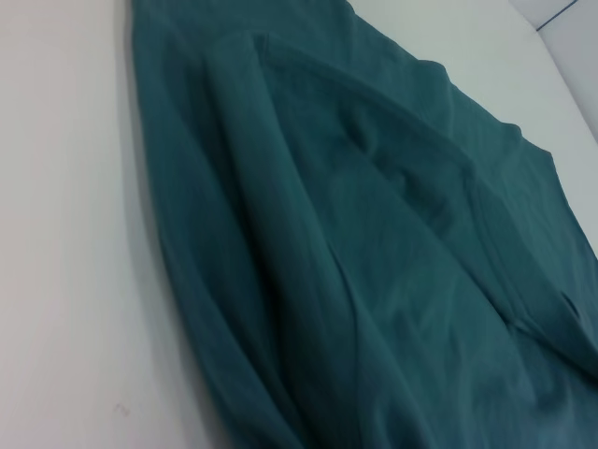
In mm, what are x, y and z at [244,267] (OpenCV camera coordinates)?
(-20, 16, 239)

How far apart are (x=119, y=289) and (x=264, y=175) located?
96 millimetres

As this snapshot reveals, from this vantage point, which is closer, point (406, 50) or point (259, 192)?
point (259, 192)

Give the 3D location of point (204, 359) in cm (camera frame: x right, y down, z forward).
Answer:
(-3.1, 4.7, 20.3)

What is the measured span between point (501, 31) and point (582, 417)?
672 millimetres

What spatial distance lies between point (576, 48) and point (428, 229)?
0.877m

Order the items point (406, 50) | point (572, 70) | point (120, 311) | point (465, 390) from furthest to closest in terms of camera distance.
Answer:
1. point (572, 70)
2. point (406, 50)
3. point (465, 390)
4. point (120, 311)

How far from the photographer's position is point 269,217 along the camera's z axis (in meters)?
0.256

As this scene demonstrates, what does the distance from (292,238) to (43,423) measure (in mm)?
128

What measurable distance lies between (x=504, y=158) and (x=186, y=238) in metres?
0.416

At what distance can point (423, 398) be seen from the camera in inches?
10.74

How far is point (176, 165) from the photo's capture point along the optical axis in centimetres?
24.1

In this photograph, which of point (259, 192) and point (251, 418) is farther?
point (259, 192)

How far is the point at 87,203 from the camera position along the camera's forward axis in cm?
20.3

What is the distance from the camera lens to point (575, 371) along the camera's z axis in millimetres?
404

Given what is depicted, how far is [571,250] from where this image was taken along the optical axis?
54.2 centimetres

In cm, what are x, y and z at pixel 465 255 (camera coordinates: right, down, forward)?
(11.2, 1.8, 37.1)

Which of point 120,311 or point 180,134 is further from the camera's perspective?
point 180,134

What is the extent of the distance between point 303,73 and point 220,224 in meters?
0.146

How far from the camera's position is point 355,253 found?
0.972 feet

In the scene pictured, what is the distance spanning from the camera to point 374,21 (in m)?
0.511

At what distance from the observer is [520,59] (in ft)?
2.870

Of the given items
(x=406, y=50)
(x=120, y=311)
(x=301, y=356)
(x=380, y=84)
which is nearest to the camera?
(x=120, y=311)
